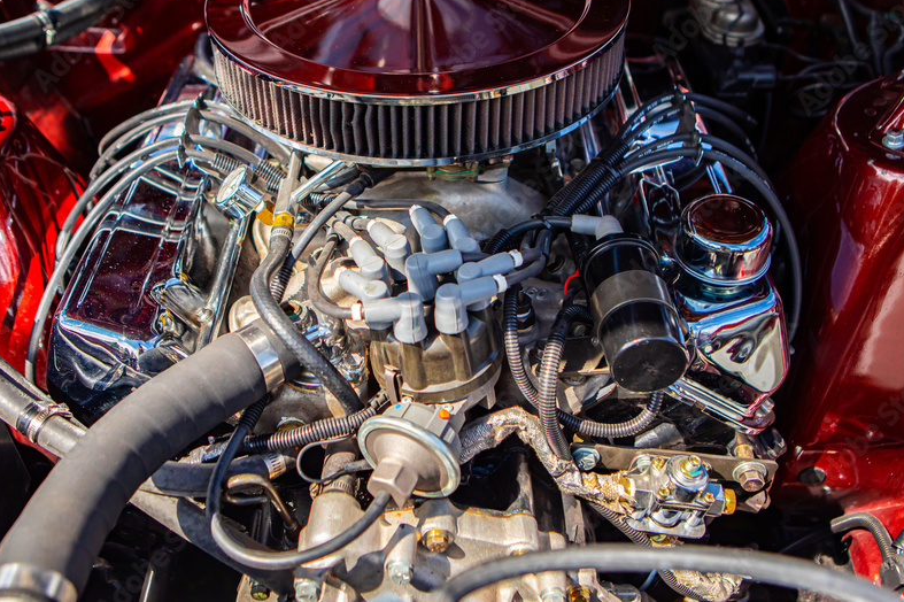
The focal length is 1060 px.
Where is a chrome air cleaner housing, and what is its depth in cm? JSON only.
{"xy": [419, 38], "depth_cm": 84.9}
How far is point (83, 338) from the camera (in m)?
0.904
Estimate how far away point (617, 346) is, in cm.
78.9
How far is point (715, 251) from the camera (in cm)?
85.4
